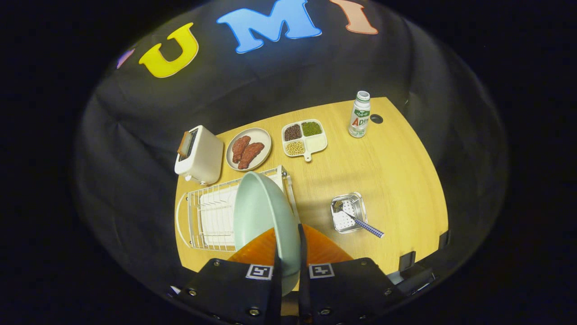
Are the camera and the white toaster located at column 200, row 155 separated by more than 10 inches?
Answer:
yes
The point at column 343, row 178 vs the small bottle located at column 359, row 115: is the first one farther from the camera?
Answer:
yes
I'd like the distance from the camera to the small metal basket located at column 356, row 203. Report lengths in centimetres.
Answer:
about 35.1 centimetres
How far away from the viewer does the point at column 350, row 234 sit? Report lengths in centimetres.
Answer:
about 36.4 centimetres
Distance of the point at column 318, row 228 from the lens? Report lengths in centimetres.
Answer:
about 39.5 centimetres
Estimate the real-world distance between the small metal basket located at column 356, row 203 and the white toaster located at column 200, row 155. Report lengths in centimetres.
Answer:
about 52.6 centimetres
